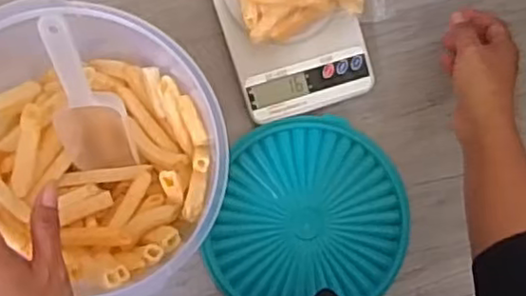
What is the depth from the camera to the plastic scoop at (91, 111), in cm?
50.4
